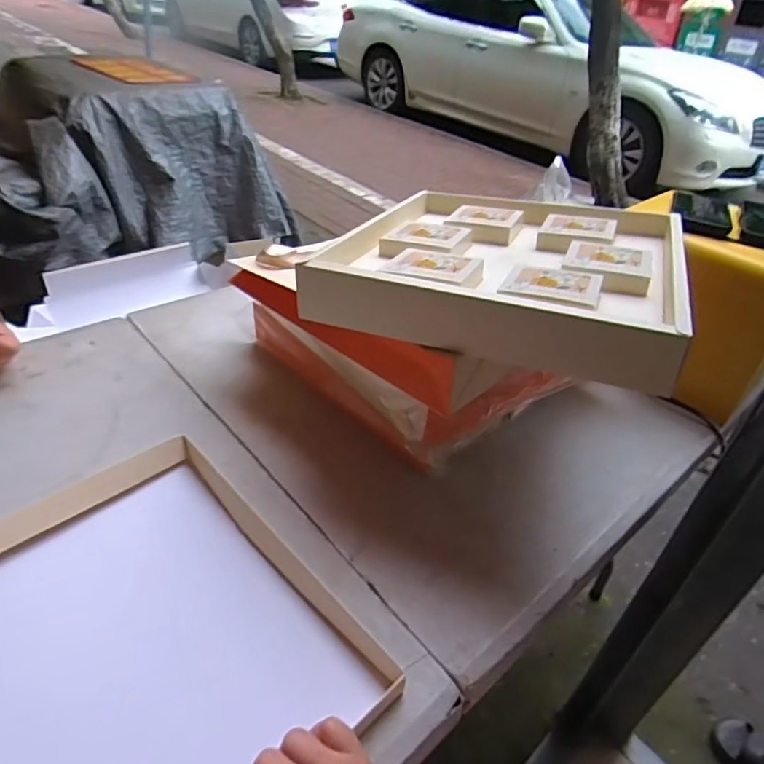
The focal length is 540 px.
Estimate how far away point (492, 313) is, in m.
0.547
